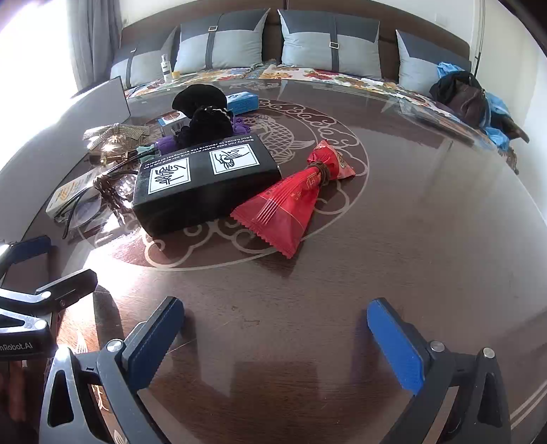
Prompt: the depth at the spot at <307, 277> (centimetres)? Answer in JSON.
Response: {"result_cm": 12.4}

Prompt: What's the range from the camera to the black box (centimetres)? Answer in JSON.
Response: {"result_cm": 13.1}

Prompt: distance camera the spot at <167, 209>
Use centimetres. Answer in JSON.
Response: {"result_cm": 13.1}

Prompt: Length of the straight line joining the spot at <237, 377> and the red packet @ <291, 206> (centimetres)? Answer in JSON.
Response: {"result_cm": 9.9}

